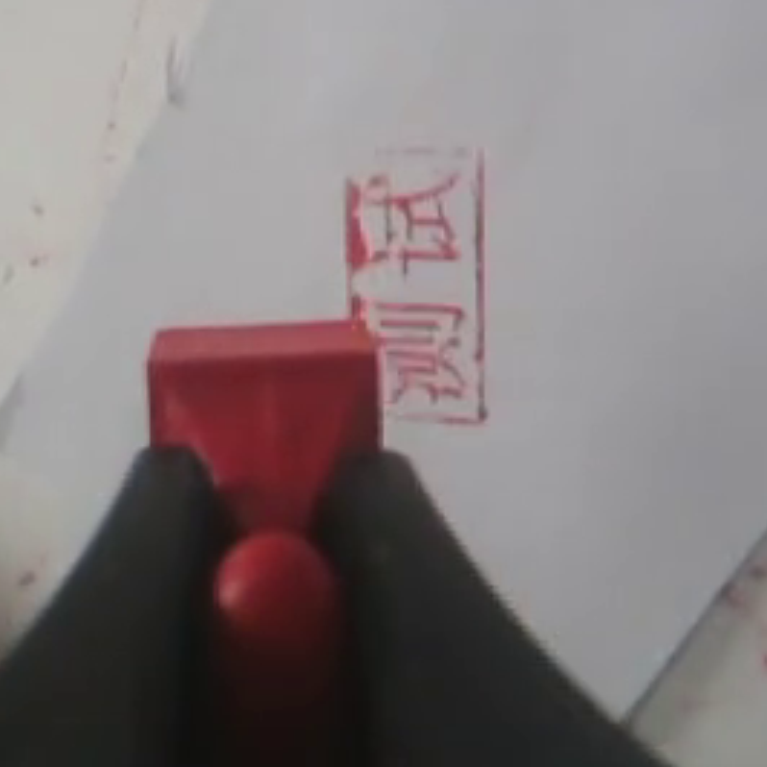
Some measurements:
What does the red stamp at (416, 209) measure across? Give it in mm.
19 mm
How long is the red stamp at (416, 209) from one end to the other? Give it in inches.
1.5 in
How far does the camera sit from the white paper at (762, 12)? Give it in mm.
182 mm
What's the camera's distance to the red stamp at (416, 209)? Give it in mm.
199 mm
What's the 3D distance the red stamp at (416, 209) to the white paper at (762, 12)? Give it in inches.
2.0 in
